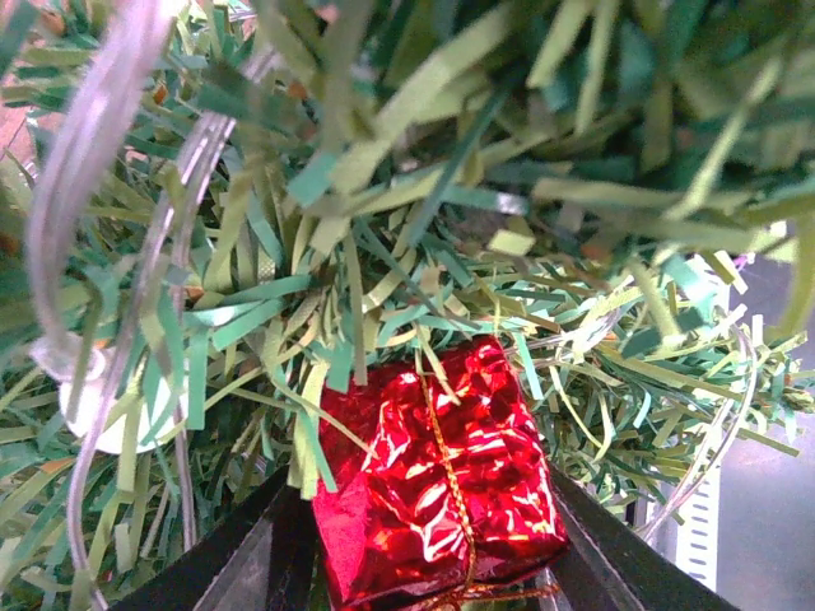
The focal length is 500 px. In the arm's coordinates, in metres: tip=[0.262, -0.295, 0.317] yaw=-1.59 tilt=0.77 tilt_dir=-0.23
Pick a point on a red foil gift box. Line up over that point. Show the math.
Red foil gift box: at (395, 535)
Going straight down, the gripper lands at: (415, 491)
Offset right in the image ≈ -0.007 m
Offset up in the image ≈ -0.005 m
Image right, in the arm's axes = (cos(yaw), sin(yaw)) = (cos(-1.59), sin(-1.59)) = (-0.019, -1.000)
Image up, in the arm's axes = (-sin(yaw), cos(yaw)) = (1.000, -0.019)
Move = offset right × image right + offset up × image up = -0.007 × (-0.019, -1.000) + (-0.005) × (1.000, -0.019) = (-0.005, 0.007) m
Target = tip + move = (0.262, -0.295) + (-0.005, 0.007) = (0.257, -0.288) m
Distance to move = √((-0.005)² + 0.007²) = 0.009 m
Lined up before the move (within 0.02 m)? 0.009 < 0.02, so yes
